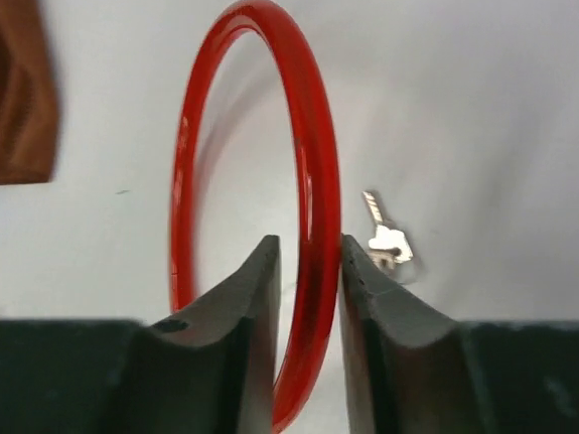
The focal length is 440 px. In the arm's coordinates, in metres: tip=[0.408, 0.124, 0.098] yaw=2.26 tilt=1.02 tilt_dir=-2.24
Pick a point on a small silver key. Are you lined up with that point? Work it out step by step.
Small silver key: pixel (388, 239)
Spot straight below the gripper: (367, 239)
Gap right in the picture ~ 0.012 m
Gap up in the picture ~ 0.000 m
Picture right, in the arm's axes = (cos(yaw), sin(yaw)) = (cos(2.26), sin(2.26)) = (-0.636, 0.772)
Picture up, in the arm's axes = (-sin(yaw), cos(yaw)) = (-0.772, -0.636)
Move = gap right * picture right + gap up * picture up = 0.012 * (-0.636, 0.772) + 0.000 * (-0.772, -0.636) = (-0.008, 0.009) m
Goal = tip + move = (0.408, 0.124) + (-0.008, 0.009) = (0.400, 0.133) m
Length of the move = sqrt((-0.008)**2 + 0.009**2) = 0.012 m
Lined up (within 0.02 m)? 0.012 < 0.02, so yes
